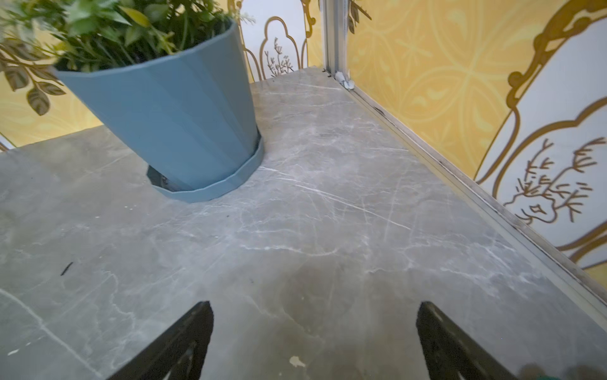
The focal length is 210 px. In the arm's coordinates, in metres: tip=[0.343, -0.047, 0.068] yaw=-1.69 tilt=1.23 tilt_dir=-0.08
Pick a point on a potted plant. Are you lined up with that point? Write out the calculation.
Potted plant: at (171, 108)
Spot straight below the gripper: (323, 345)
Offset right in the image ≈ -0.107 m
Offset up in the image ≈ 0.124 m
Image right, in the arm's axes = (cos(yaw), sin(yaw)) = (cos(-1.69), sin(-1.69)) = (-0.119, -0.993)
Image up, in the arm's axes = (-sin(yaw), cos(yaw)) = (0.993, -0.119)
Move = offset right * image right + offset up * image up = -0.107 * (-0.119, -0.993) + 0.124 * (0.993, -0.119) = (0.136, 0.091) m
Goal = tip + move = (0.343, -0.047) + (0.136, 0.091) = (0.479, 0.044) m
Length of the move = sqrt(0.136^2 + 0.091^2) = 0.164 m
Lined up (within 0.02 m)? 0.164 >= 0.02, so no
